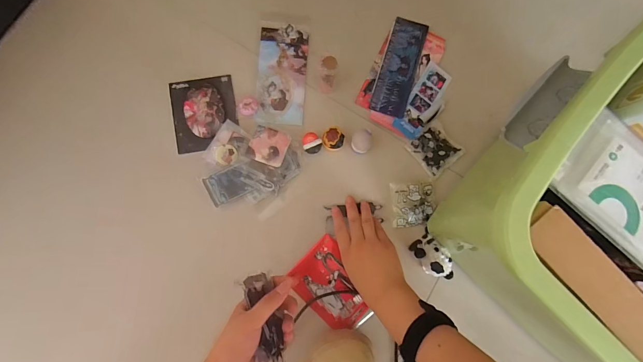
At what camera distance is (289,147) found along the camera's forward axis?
1.650ft

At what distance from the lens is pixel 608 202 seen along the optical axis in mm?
272

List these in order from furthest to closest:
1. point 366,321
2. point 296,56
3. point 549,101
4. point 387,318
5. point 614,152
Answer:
point 296,56 > point 366,321 > point 387,318 > point 549,101 > point 614,152

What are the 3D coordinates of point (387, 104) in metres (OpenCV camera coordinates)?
(0.109, -0.126, 0.518)

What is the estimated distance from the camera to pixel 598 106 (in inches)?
9.65

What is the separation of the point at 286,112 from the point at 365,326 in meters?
0.362

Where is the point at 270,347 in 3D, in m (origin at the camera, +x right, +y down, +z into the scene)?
(-0.057, 0.186, 0.355)

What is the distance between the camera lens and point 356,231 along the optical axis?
0.452 metres

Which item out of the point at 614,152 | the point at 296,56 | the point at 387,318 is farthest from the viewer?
the point at 296,56

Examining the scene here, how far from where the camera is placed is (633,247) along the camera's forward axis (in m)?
0.272

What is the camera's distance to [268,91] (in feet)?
1.721

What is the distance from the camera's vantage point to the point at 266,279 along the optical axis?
38.7 centimetres

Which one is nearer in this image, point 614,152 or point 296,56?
point 614,152

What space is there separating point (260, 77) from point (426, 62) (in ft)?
0.926

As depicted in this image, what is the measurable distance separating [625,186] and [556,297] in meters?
0.138

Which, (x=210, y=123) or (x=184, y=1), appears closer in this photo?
(x=210, y=123)

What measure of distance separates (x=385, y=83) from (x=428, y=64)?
0.085 m

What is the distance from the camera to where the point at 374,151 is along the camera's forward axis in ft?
1.664

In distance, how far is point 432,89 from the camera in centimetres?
53.4

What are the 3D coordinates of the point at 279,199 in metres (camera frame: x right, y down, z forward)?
(-0.066, 0.029, 0.501)

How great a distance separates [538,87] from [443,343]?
0.273 meters

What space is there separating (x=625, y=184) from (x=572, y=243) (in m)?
0.094

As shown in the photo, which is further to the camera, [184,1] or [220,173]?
[184,1]
